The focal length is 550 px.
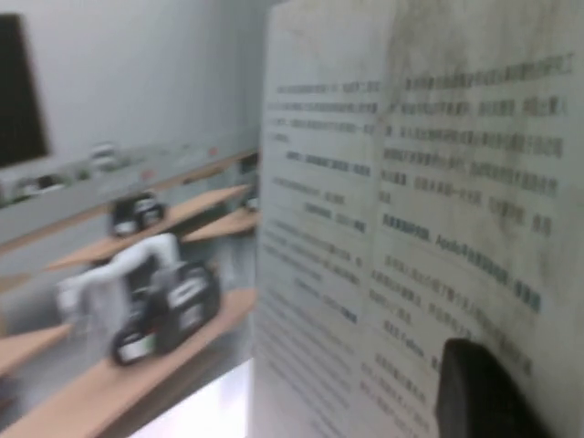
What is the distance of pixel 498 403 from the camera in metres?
0.09

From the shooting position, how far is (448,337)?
0.12m

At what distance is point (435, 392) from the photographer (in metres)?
0.12

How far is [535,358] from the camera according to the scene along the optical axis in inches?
3.69
